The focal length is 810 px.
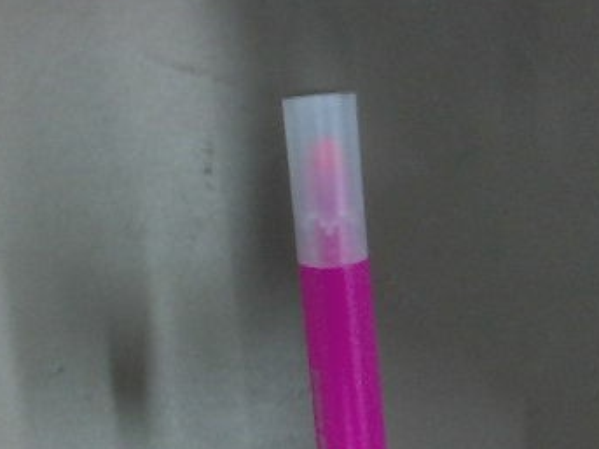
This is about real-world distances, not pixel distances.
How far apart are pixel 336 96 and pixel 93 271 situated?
0.220ft

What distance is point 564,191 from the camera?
0.18m

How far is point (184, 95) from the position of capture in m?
0.18

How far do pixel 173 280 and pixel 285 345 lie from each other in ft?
0.10

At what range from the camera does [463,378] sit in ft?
0.62

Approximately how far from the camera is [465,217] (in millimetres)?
183

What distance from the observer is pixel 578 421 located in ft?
0.62

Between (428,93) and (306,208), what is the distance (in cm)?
3.7

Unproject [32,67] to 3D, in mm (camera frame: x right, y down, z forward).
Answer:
(-58, -34, 176)

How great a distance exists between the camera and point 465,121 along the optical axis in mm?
180

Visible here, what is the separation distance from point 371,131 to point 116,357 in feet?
0.26

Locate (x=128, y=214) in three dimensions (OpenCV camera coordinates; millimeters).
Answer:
(-39, -2, 181)

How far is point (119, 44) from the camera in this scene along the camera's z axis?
0.18 m

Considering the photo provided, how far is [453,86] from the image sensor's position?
179mm

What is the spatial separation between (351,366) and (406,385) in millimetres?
20

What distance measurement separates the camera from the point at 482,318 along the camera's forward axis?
187mm

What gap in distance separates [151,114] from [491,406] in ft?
0.34

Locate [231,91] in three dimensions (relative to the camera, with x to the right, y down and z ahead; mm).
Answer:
(-15, -29, 178)
